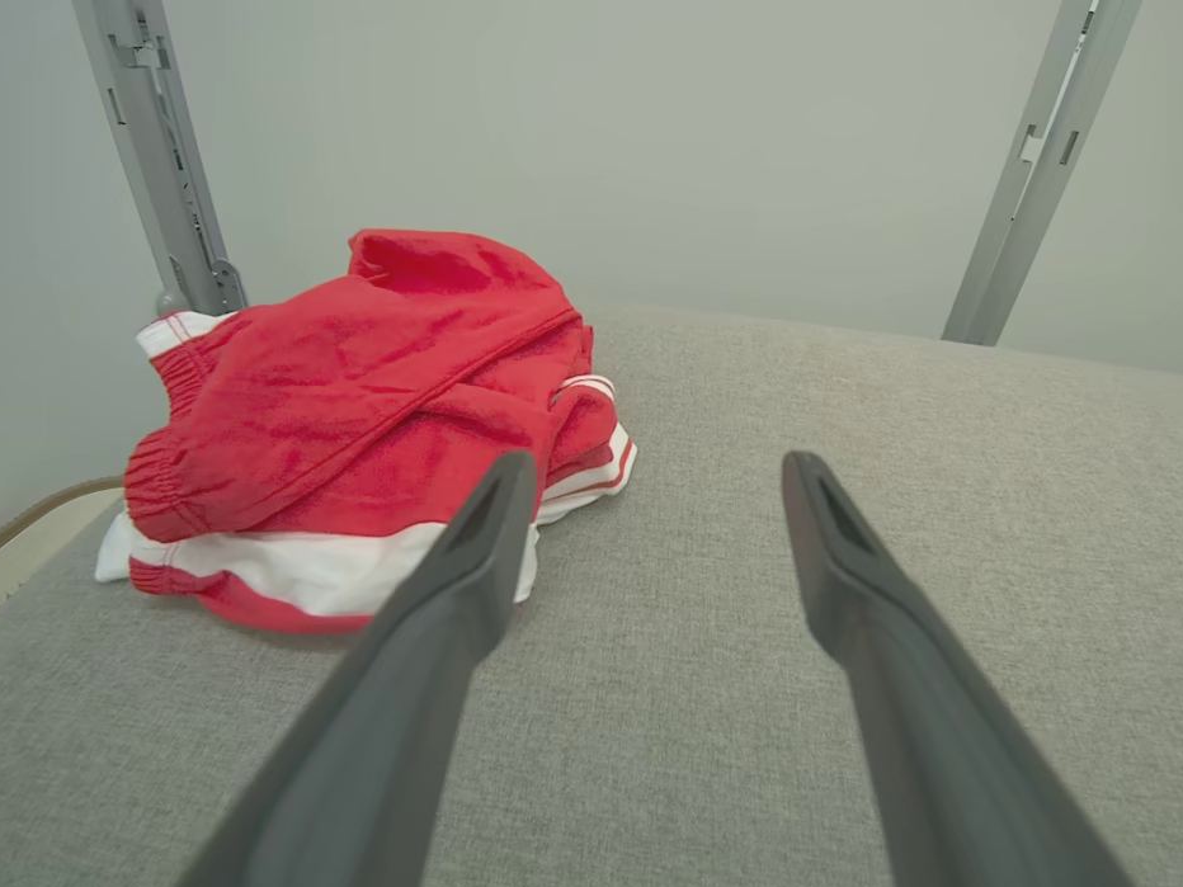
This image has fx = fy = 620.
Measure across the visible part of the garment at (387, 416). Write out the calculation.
True size ≈ 23.2 cm
Endpoints: (108, 538), (590, 329)
Size in the image = sqrt((590 - 108)^2 + (538 - 329)^2) = 525 px
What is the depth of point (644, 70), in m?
0.673
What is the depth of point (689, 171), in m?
0.726
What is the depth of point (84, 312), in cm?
60.2
